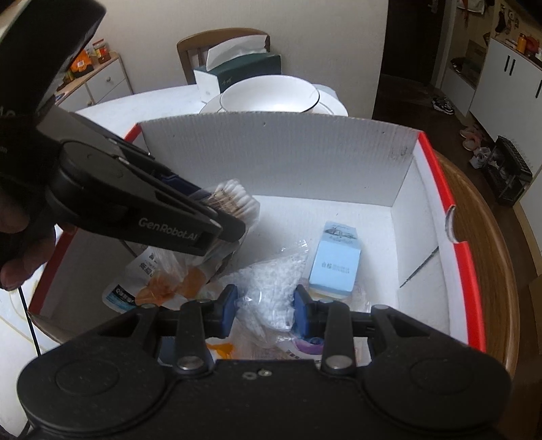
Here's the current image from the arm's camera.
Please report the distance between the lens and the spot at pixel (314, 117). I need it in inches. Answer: 7.8 in
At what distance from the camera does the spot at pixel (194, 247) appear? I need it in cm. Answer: 11.6 cm
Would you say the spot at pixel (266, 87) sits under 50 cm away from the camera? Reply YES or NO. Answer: YES
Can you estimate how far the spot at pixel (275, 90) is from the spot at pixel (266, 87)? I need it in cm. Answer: 1.3 cm
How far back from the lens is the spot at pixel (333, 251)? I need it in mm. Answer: 168 mm
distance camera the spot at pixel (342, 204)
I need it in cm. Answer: 27.5 cm
